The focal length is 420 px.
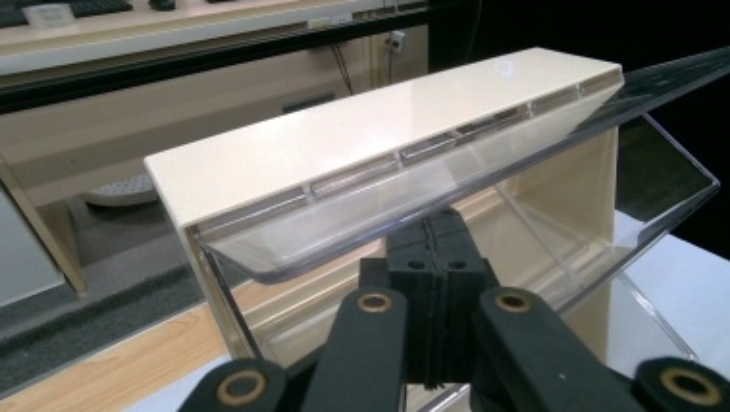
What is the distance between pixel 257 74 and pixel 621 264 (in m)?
1.373

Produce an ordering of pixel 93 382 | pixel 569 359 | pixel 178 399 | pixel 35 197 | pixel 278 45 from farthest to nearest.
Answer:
pixel 35 197, pixel 278 45, pixel 93 382, pixel 178 399, pixel 569 359

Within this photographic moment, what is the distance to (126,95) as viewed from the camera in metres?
1.201

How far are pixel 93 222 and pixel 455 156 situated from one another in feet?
6.141

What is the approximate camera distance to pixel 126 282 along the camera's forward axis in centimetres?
138.4

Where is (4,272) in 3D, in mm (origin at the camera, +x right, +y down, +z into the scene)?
(-1019, 189, 1195)

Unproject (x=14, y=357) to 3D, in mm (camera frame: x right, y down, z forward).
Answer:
(-965, 418, 1160)

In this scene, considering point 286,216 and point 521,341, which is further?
point 286,216

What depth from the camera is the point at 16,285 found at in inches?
48.38

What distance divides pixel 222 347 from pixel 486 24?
3.781 ft

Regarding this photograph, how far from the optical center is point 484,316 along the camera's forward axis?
7.0 cm

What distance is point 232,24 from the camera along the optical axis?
120.9 cm

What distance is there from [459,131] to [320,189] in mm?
76

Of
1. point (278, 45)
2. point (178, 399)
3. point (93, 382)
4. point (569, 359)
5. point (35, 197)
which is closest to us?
point (569, 359)

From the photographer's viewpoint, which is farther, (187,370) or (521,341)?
(187,370)

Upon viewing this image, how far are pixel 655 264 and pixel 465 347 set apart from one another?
48.7 cm

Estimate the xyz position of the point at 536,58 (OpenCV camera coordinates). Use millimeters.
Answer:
(113, -97, 274)

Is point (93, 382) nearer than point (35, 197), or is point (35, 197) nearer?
point (93, 382)

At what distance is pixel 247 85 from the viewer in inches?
54.76

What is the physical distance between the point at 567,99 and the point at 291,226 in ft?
0.607

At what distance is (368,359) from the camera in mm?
59

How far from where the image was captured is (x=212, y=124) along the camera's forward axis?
1.380 meters

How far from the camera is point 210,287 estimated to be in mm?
138
